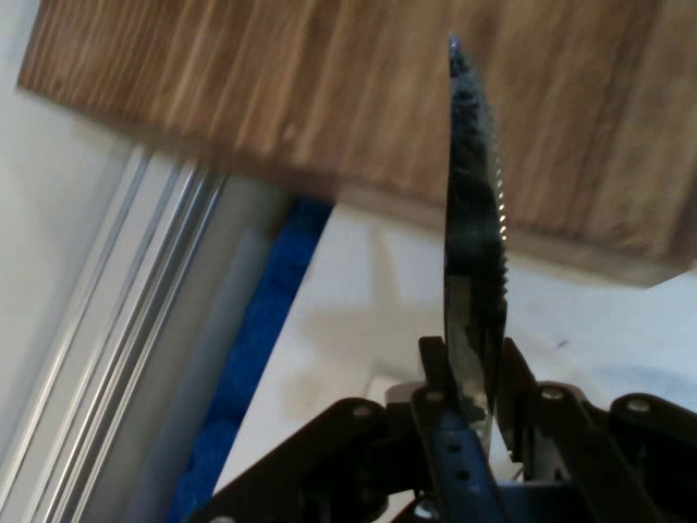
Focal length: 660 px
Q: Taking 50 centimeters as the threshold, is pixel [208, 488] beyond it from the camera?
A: yep
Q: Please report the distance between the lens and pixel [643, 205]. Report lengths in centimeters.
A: 29.9 centimeters
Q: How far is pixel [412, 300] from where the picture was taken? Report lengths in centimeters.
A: 46.3 centimeters
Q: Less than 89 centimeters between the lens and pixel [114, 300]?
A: yep
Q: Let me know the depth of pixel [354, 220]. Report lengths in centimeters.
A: 48.2 centimeters
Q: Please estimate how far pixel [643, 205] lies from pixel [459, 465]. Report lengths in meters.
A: 0.232 meters
